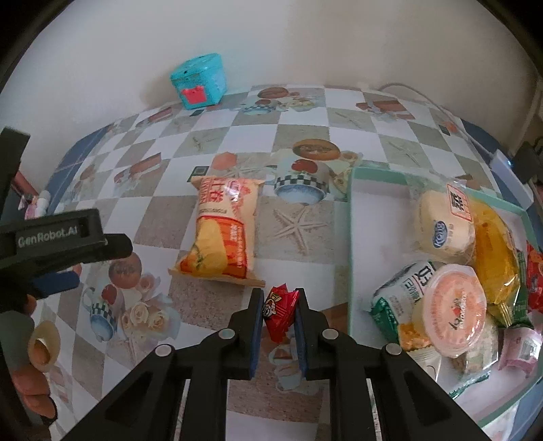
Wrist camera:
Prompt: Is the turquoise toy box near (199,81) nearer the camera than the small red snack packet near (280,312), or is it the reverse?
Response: The small red snack packet is closest.

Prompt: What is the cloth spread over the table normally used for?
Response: Covering and protecting a table

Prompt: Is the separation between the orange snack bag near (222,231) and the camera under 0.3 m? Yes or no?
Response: yes

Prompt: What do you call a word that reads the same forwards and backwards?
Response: A palindrome

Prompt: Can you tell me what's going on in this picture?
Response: A black gripper reaches over a table with a patterned checkered cloth, where a few packaged items lie beside a pale green bin filled with more packages.

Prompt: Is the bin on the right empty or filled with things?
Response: Filled with things

